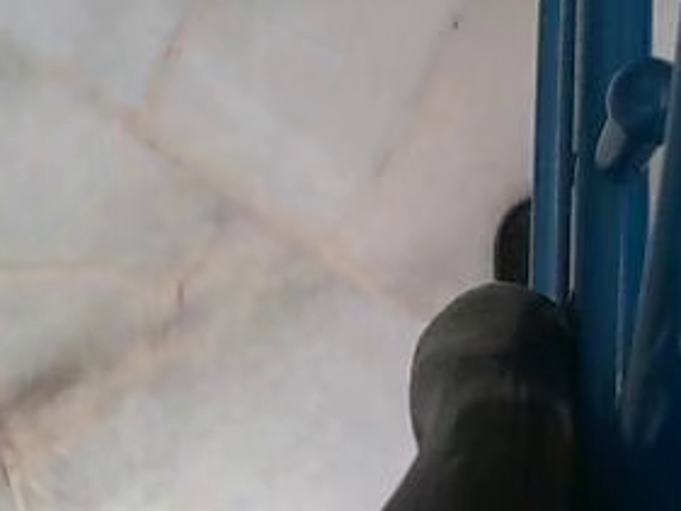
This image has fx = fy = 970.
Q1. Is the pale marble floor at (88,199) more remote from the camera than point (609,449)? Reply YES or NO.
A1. YES.

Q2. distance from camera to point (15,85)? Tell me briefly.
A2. Its depth is about 62.7 cm.

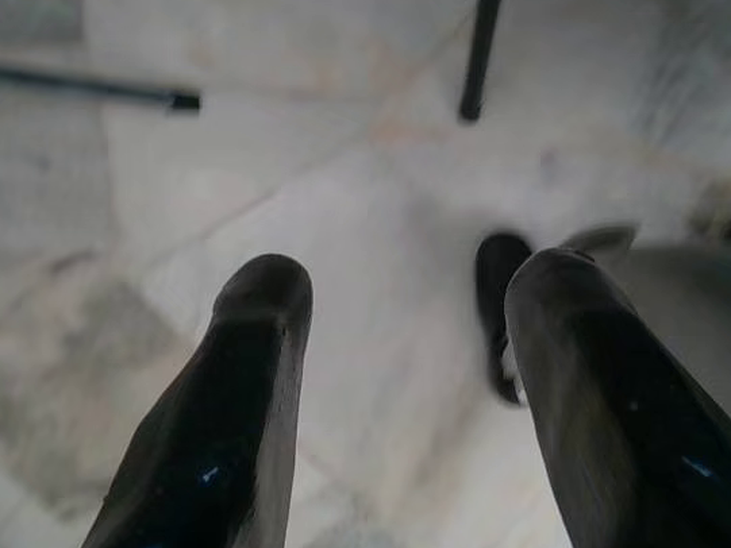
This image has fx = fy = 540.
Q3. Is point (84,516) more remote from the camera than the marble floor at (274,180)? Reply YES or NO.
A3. YES.

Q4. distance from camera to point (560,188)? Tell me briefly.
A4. Its depth is about 58.2 cm.

